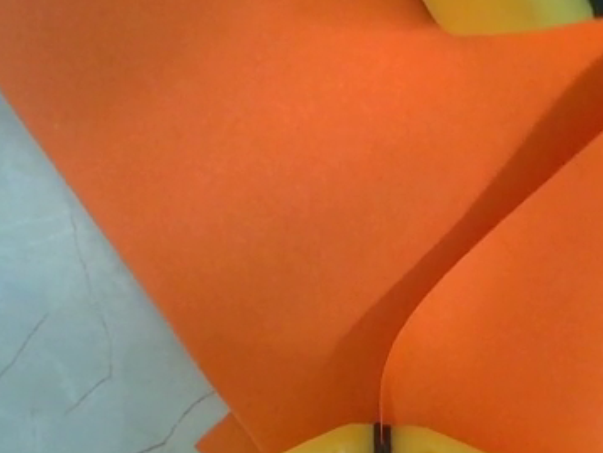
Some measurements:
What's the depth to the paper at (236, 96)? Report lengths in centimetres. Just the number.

9.0

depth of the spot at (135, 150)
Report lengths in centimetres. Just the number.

9.1

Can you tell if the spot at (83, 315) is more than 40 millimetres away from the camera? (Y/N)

Y

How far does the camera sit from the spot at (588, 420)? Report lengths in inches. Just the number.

3.7

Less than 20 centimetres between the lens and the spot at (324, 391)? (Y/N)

Y

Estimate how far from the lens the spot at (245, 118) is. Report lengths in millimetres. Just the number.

90

